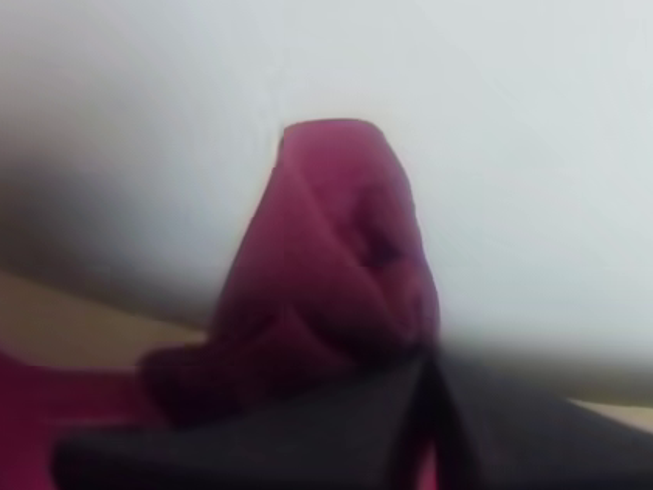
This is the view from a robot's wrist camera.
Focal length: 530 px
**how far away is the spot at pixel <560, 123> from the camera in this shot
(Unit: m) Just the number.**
0.348

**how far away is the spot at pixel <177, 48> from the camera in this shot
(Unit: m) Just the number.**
0.406

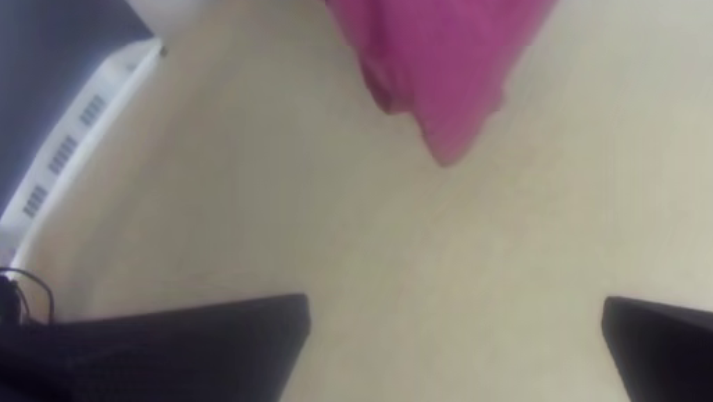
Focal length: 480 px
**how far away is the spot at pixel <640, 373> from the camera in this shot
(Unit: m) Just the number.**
0.079

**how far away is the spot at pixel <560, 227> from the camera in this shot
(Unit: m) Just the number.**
0.310

